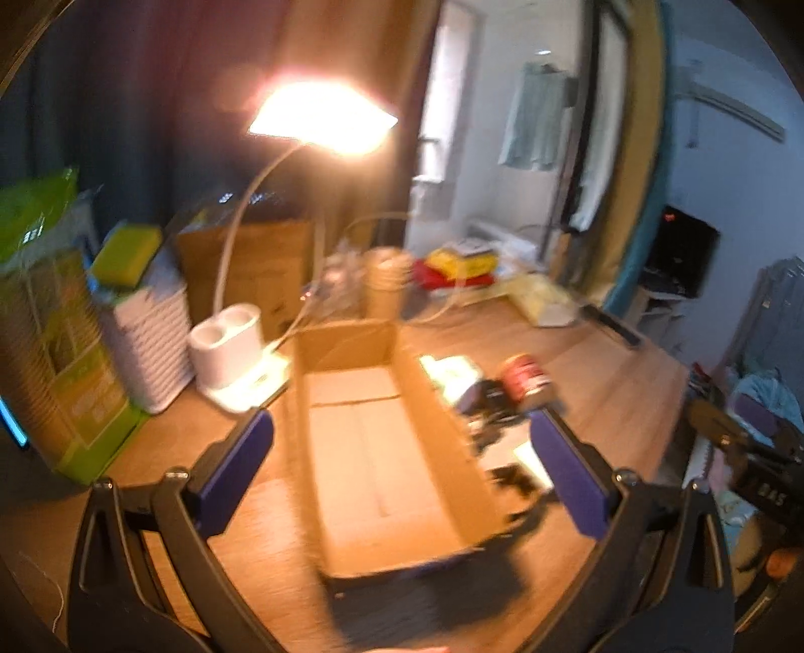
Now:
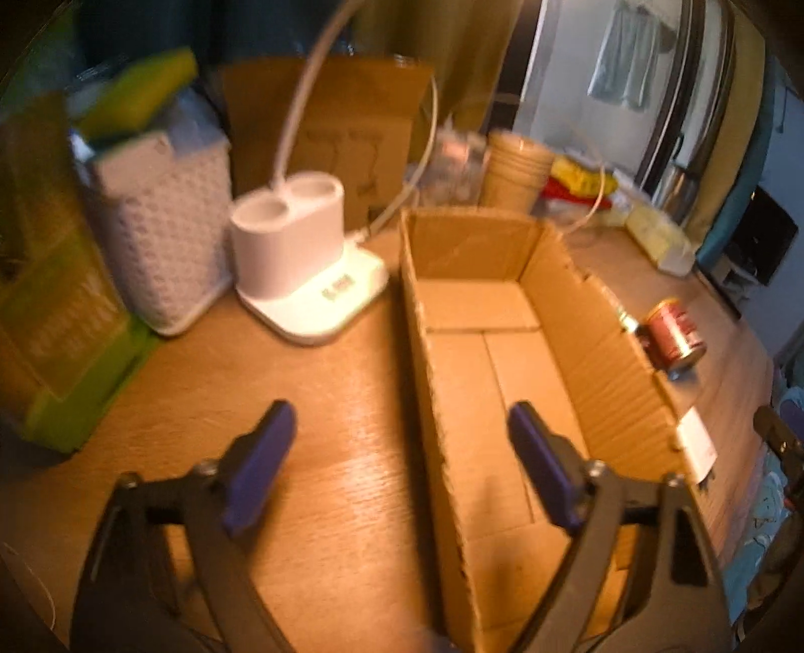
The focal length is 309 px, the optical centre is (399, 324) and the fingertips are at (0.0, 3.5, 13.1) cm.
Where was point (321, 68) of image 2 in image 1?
[235, 237]
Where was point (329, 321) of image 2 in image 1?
[255, 402]
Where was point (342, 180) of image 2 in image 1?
[259, 305]
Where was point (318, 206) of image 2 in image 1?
[242, 329]
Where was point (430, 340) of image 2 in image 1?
[314, 412]
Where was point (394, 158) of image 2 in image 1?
[293, 286]
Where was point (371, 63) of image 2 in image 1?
[269, 225]
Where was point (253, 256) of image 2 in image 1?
[204, 362]
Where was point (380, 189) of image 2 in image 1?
[288, 308]
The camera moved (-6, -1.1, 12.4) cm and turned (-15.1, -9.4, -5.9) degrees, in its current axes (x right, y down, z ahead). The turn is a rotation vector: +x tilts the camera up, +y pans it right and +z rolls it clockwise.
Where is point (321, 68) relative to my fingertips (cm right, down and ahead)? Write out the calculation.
Match in image 1: (235, 237)
Lens distortion: too large to triangulate
Depth ≈ 15.6 cm
Right of the camera ≈ -5.5 cm
Down from the camera ≈ -18.1 cm
Offset = (right, down, depth) − fingertips = (-5.5, -18.1, 15.6) − (0.0, 3.5, 13.1) = (-5.5, -21.6, 2.5) cm
If I closed now, would that point be between the fingertips? no
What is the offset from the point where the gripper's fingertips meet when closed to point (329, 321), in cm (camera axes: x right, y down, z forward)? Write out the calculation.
Match in image 1: (255, 402)
Lens distortion: too large to triangulate
Depth ≈ 20.4 cm
Right of the camera = (x − centre x) × depth ÷ focal length = (329 − 399) × 20.4 ÷ 309 = -4.6 cm
Down from the camera = (y − centre y) × depth ÷ focal length = (321 − 324) × 20.4 ÷ 309 = -0.2 cm
Offset = (right, down, depth) − fingertips = (-4.6, -0.2, 20.4) − (0.0, 3.5, 13.1) = (-4.6, -3.7, 7.3) cm
If I closed now, would that point be between the fingertips? no
